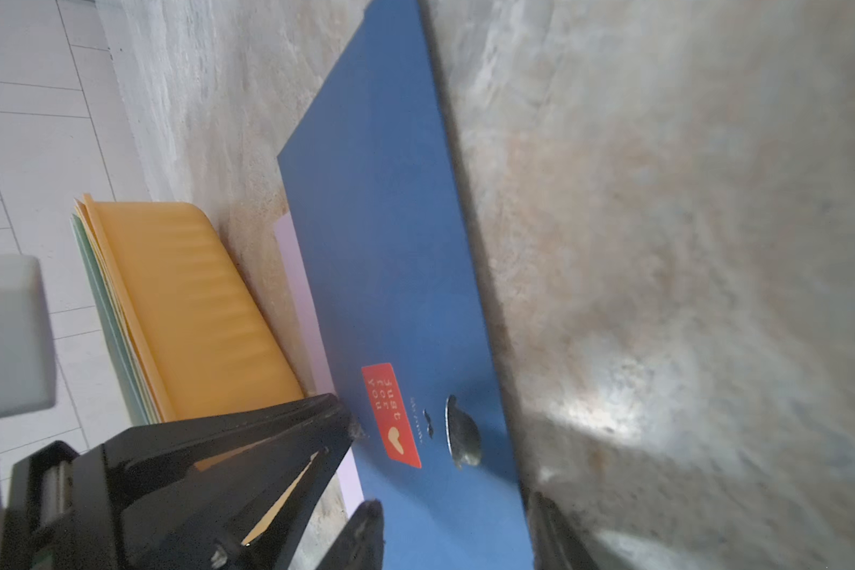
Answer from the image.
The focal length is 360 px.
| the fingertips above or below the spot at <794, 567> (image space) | above |
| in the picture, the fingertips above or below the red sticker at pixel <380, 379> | below |
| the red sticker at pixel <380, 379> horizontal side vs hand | left |
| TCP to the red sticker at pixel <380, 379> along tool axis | 54 mm |
